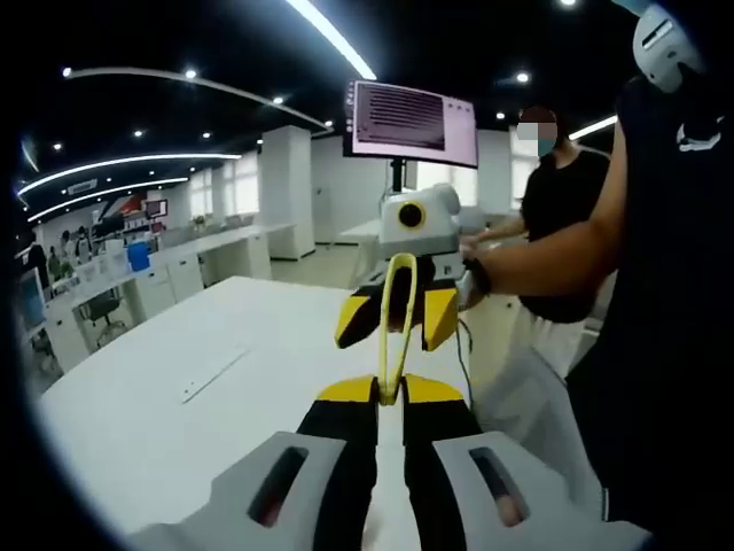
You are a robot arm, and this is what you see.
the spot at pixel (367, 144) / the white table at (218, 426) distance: 96.0cm
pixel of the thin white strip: (215, 374)
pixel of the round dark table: no round dark table visible
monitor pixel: (411, 118)
